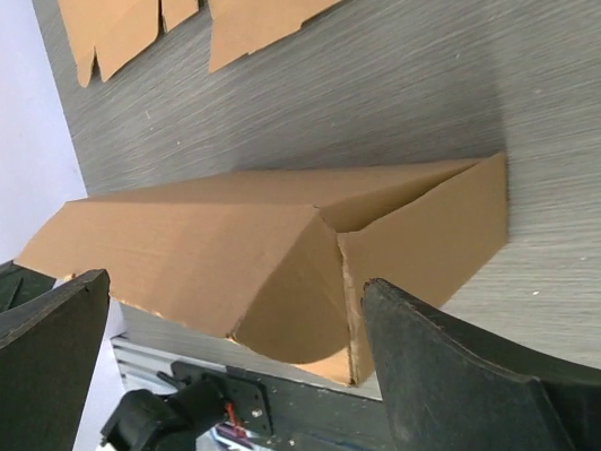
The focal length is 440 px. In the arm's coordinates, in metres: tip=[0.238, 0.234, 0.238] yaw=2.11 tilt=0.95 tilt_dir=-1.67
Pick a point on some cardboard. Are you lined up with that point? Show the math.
Cardboard: pixel (257, 258)
Where the gripper would land, going straight down: (251, 278)
Gap right in the picture ≈ -0.007 m
Gap up in the picture ≈ 0.003 m
Picture right, in the arm's axes = (cos(yaw), sin(yaw)) = (cos(2.11), sin(2.11)) = (-0.513, 0.858)
Picture up, in the arm's axes = (-sin(yaw), cos(yaw)) = (-0.858, -0.513)
Move = gap right * picture right + gap up * picture up = -0.007 * (-0.513, 0.858) + 0.003 * (-0.858, -0.513) = (0.001, -0.008) m
Goal = tip + move = (0.238, 0.234) + (0.001, -0.008) = (0.239, 0.226) m
Length of the move = sqrt(0.001^2 + (-0.008)^2) = 0.008 m
Lined up (within 0.02 m)? 0.008 < 0.02, so yes
